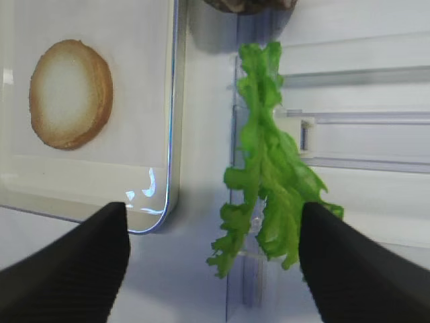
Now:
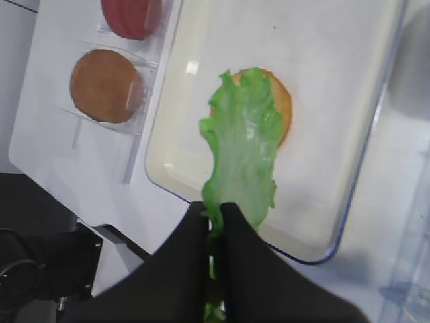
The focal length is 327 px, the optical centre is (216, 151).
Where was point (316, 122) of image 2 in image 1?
[136, 84]
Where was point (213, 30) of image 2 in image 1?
[20, 14]
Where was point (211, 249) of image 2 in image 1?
on the gripper
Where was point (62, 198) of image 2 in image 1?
out of view
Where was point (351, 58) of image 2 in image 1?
[150, 9]
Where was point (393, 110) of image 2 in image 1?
[199, 51]
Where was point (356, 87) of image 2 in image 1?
[161, 37]
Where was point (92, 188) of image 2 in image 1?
out of view
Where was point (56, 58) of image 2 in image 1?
out of view
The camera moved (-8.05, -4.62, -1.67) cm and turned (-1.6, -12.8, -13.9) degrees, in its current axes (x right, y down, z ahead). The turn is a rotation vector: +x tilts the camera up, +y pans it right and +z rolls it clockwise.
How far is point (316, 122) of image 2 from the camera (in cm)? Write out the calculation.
Same point in image 1: (136, 84)
Lens distortion: small
Corrected for the turn = (136, 84) rotated by (1.6, 12.8, 13.9) degrees = (229, 68)
Parallax in x = 229 − 316 = -87 px
Pixels from centre = 229 − 216 = 13 px
Depth = (focal length × move right − pixels from centre × move ahead) / parallax = (327 × (-8.05) − 13 × (-1.67)) / (-87) = (-2632.35 − (-21.71)) / (-87) = -2610.64 / (-87) = 30.0 cm
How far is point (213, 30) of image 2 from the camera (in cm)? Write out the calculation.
Same point in image 1: (20, 14)
Lens distortion: small
Corrected for the turn = (20, 14) rotated by (1.6, 12.8, 13.9) degrees = (142, -16)
Parallax in x = 142 − 213 = -71 px
Pixels from centre = 142 − 216 = -74 px
Depth = (focal length × move right − pixels from centre × move ahead) / parallax = (327 × (-8.05) − (-74) × (-1.67)) / (-71) = (-2632.35 − 123.58) / (-71) = -2755.93 / (-71) = 38.8 cm
